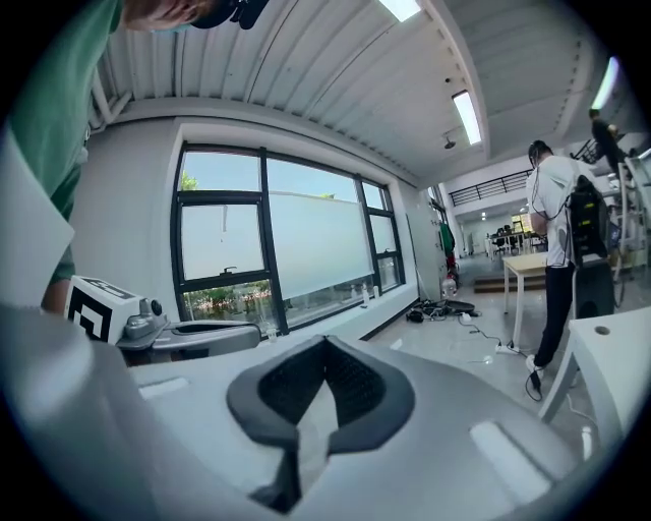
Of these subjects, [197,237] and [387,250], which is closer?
[197,237]

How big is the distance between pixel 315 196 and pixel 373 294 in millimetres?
1765

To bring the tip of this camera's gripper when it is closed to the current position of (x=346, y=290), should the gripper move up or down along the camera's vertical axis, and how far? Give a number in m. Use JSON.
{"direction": "down", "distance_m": 0.386}

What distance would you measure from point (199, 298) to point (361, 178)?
116.21 inches

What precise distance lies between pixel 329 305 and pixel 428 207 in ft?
8.427

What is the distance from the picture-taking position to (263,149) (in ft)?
5.113

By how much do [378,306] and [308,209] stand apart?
1.640m

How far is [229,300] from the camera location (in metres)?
1.314

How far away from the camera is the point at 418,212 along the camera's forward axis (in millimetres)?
2596

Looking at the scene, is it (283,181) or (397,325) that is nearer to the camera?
(283,181)

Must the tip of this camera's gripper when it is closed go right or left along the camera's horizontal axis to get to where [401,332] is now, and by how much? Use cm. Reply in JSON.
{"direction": "right", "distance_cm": 101.2}

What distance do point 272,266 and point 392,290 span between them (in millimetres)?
2169

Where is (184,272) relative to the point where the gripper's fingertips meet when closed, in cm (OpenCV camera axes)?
(-125.9, 5.3, 97.3)

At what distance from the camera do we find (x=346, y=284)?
7.227ft

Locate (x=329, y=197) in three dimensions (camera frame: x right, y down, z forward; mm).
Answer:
(34, -926, 2184)

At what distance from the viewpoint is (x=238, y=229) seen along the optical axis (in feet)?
4.610

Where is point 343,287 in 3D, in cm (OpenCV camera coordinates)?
(23.6, 38.8, 216.3)

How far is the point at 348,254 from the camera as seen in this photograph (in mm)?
2274

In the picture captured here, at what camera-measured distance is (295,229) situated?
1807 millimetres

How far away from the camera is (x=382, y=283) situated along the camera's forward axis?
271.5 cm

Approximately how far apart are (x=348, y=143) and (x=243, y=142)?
1428mm

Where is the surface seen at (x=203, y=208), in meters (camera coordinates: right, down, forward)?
(-1.188, -0.506, 1.213)

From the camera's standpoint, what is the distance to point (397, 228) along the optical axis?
9.887 ft

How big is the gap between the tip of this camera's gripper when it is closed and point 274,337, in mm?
1535

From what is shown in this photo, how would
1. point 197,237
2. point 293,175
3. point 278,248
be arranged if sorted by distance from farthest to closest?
point 293,175 > point 278,248 > point 197,237

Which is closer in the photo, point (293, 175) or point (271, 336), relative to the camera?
point (271, 336)

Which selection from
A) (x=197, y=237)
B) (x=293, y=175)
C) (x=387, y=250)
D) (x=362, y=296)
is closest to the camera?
(x=197, y=237)
